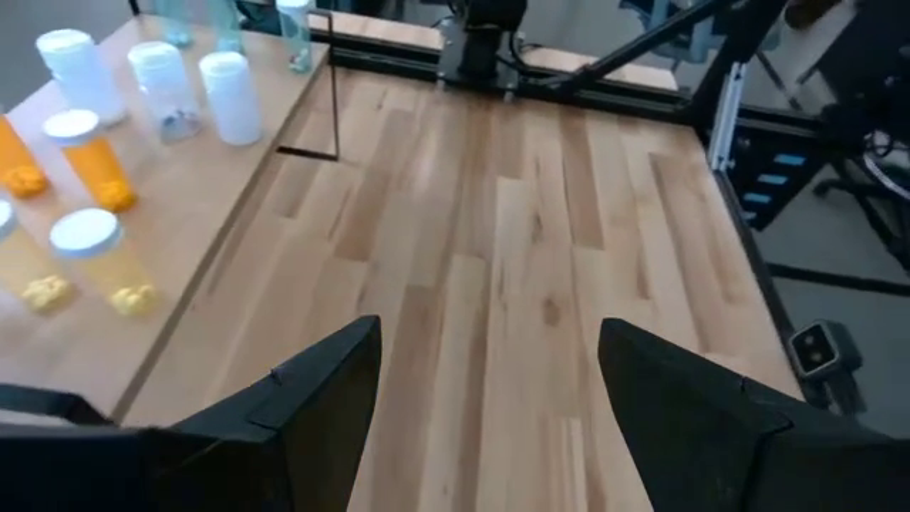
<question>Reading this photo left to right like a line of text, which comes first, the white bottle at 232,98 or the orange medicine bottle at 74,128?</question>
<answer>the orange medicine bottle</answer>
<question>Which fits the blank to make this false, closer to or farther from: 'the white cap at 87,233 is ___ the camera than the white bottle at 232,98'?</question>
<answer>farther from</answer>
<question>Which way would a fan aimed from the white bottle at 232,98 at the orange medicine bottle at 74,128 push the air, right or left as seen by the camera?</question>
<answer>left</answer>
<question>Zoomed in at the bottom of this image and scrolling up, which of the white cap at 87,233 or the white bottle at 232,98 comes into view first?</question>
<answer>the white cap</answer>
<question>Advising a photographer using on-camera flash on two matching objects: which risks being underexposed, the white cap at 87,233 or the white bottle at 232,98?</question>
<answer>the white bottle</answer>
